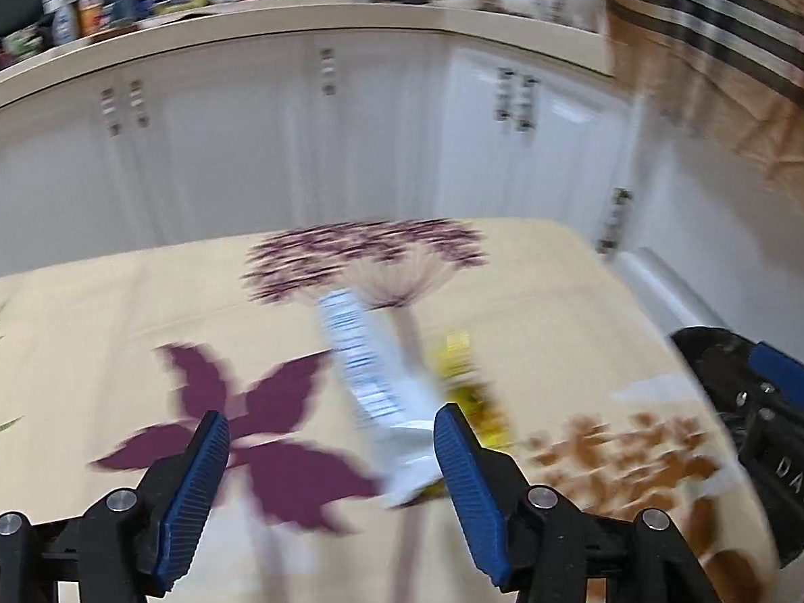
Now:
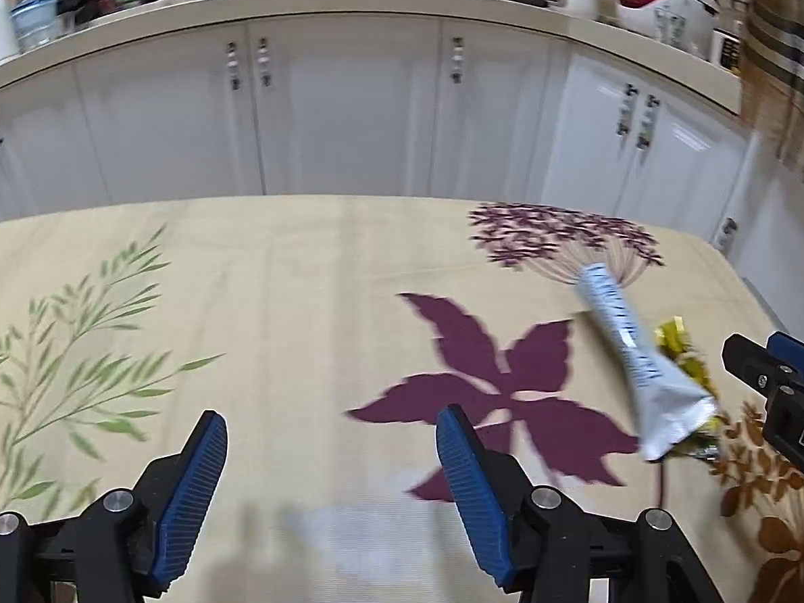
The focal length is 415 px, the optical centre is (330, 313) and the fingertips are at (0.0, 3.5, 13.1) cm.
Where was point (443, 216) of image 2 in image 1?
[220, 258]
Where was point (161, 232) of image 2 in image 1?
[2, 307]
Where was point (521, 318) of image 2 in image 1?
[265, 360]
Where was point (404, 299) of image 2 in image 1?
[156, 353]
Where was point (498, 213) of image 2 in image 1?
[282, 242]
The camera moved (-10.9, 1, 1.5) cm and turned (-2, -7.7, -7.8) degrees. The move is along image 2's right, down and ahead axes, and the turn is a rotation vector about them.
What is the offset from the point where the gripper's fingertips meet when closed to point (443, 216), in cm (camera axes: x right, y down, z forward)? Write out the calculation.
Match in image 1: (220, 258)
Lens distortion: small
With the camera's turn undone = (220, 258) rotated by (2, 7.7, 7.8) degrees = (287, 234)
Disparity in x = 287 - 443 = -156 px
Pixels from centre = 287 - 330 = -43 px
Depth = (focal length · move right - pixels from centre · move ahead) / disparity = (415 · (-10.9) - (-43) · 1.5) / (-156) = (-4523.5 - (-64.5)) / (-156) = -4459 / (-156) = 28.6 cm
Right of the camera ≈ 8.1 cm
Down from the camera ≈ -7.0 cm
From the fingertips = (right, down, depth) - fingertips = (8.1, -7.0, 28.6) - (0.0, 3.5, 13.1) = (8.1, -10.5, 15.5) cm
Between the fingers? no
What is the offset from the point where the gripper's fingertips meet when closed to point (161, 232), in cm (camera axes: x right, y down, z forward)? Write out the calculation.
Match in image 1: (2, 307)
Lens distortion: too large to triangulate
Estimated depth ≈ 28.4 cm
Right of the camera ≈ -12.5 cm
Down from the camera ≈ -6.0 cm
From the fingertips = (right, down, depth) - fingertips = (-12.5, -6.0, 28.4) - (0.0, 3.5, 13.1) = (-12.5, -9.5, 15.3) cm
Between the fingers? no
